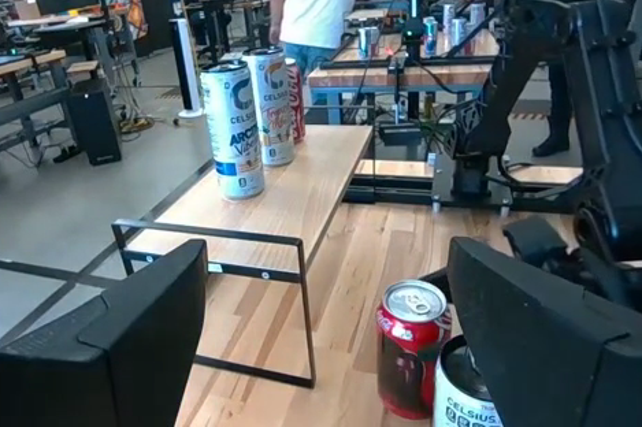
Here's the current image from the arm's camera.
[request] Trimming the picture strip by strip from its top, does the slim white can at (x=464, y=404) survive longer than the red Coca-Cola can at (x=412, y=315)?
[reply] yes
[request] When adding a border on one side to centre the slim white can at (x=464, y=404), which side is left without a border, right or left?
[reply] left
